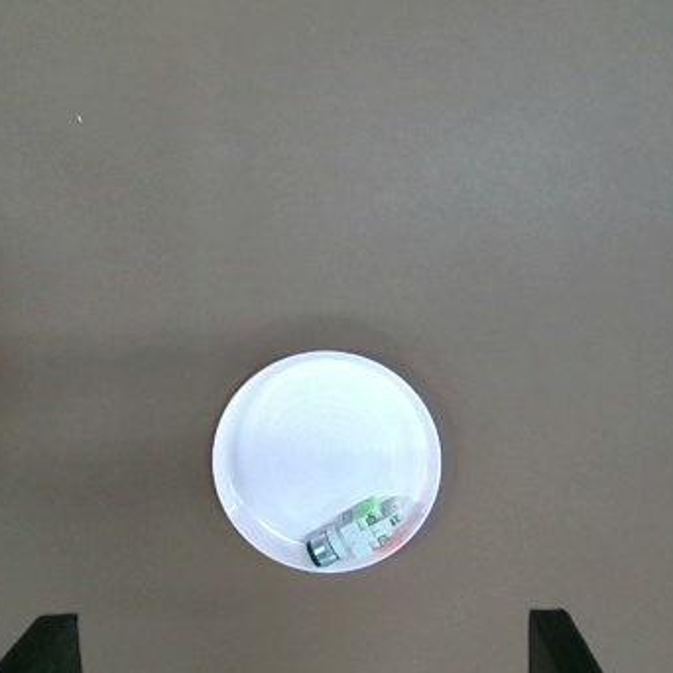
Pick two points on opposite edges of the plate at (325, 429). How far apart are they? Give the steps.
Physical size ≈ 18.4 cm
Edges: (213, 461), (439, 461)
Size in pixels = 439 − 213 = 226 px
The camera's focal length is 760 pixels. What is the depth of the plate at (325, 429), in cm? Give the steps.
Depth = focal length × physical size / size in pixels = 760 × 18.4 / 226 = 61.9 cm
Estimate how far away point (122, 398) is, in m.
0.626
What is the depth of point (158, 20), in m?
0.583
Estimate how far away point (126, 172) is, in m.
0.600
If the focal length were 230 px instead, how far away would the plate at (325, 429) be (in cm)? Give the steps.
Depth = focal length × physical size / size in pixels = 230 × 18.4 / 226 = 18.7 cm
